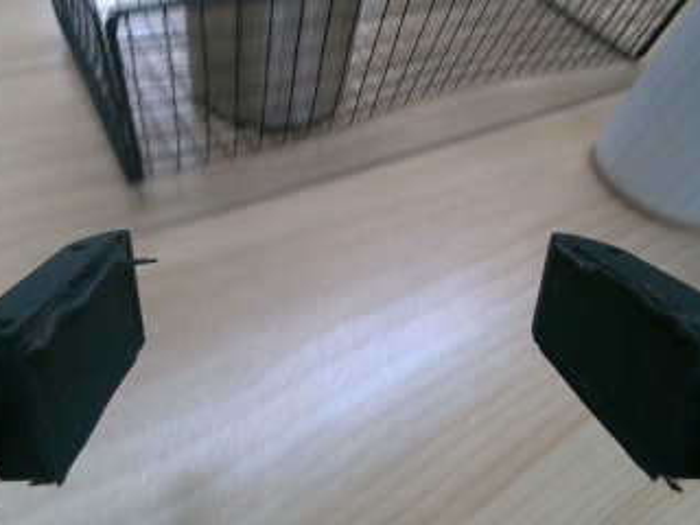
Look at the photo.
Find the depth of the mug near (694, 121). Tell me briefly.
Around 22.4cm.
Depth-wise, point (530, 469) or point (659, 289): which comes first? Tell me briefly.
Point (659, 289) is in front.
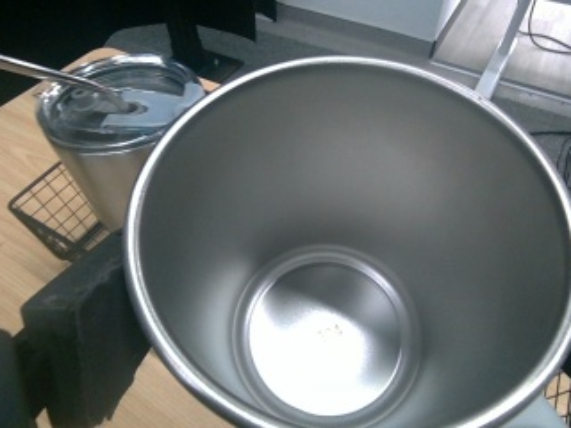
Find the depth of the open steel cup near (347, 250). Tell me briefly.
Around 11.7cm.
Depth-wise, point (289, 222) or point (382, 68): which comes first? Tell me briefly.
Point (382, 68) is in front.
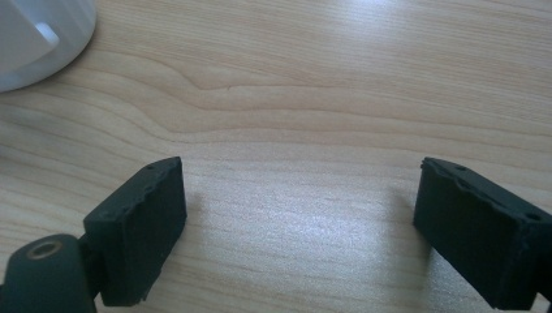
Find the depth of point (343, 114). Tell me briefly.
Around 12.5cm.
Depth-wise, point (251, 254) or point (434, 65): which comes first? Tell me briefly.
Point (251, 254) is in front.
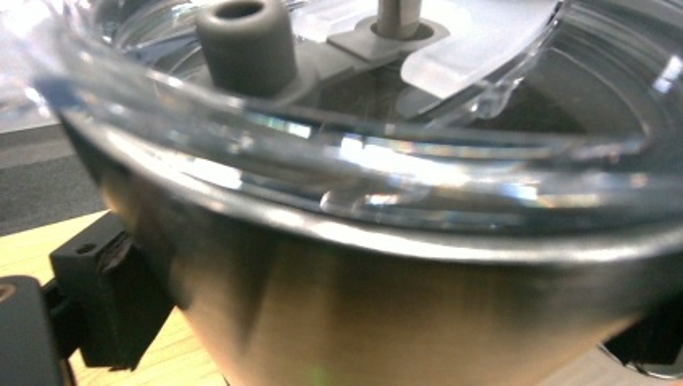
Find the depth of point (26, 271). Tell me briefly.
Around 35.3cm.
